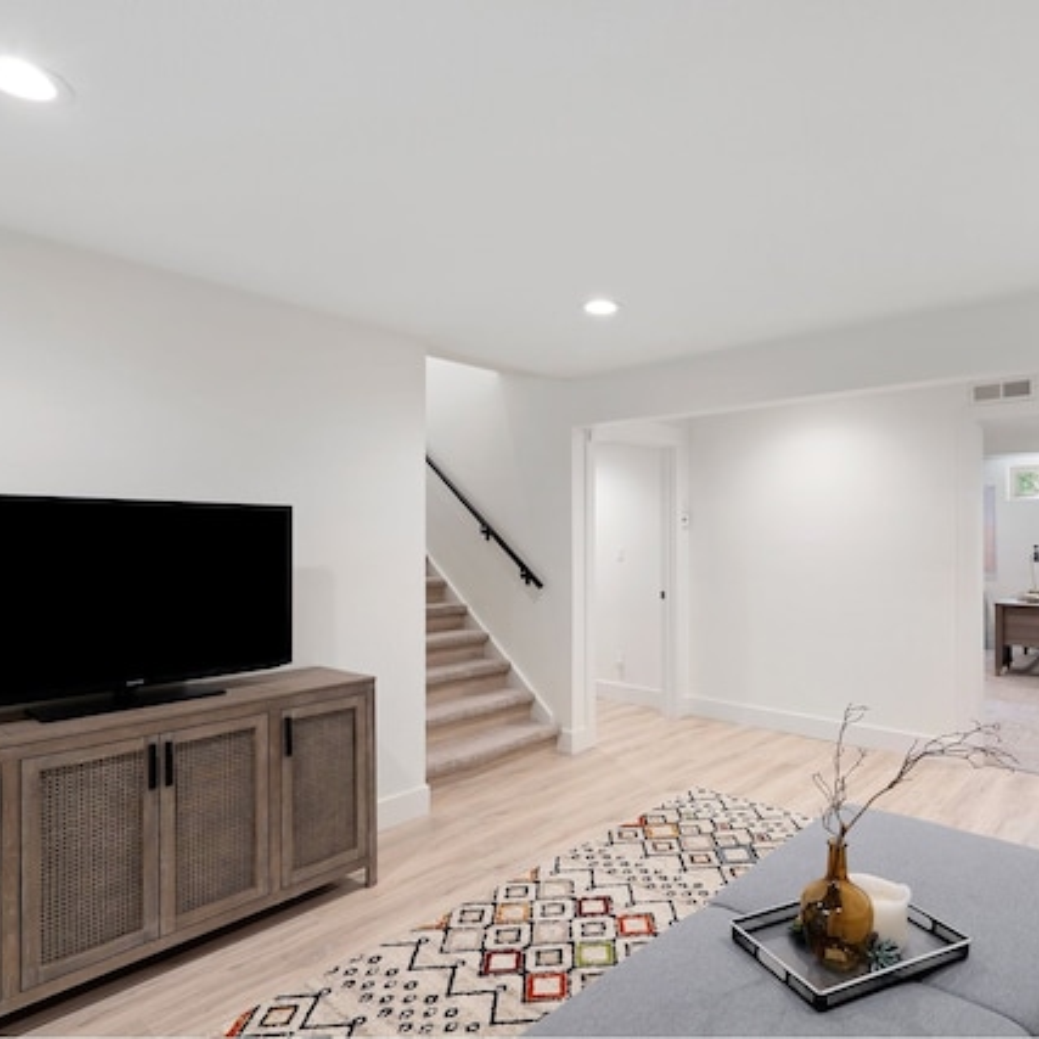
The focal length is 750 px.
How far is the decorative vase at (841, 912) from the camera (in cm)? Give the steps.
Opposite edges: (832, 836), (848, 971)
Actual size ≈ 29.9 cm
Size in pixels = √((848 − 832)² + (971 − 836)²) = 136 px
Depth = focal length × actual size / size in pixels = 750 × 29.9 / 136 = 164.9 cm
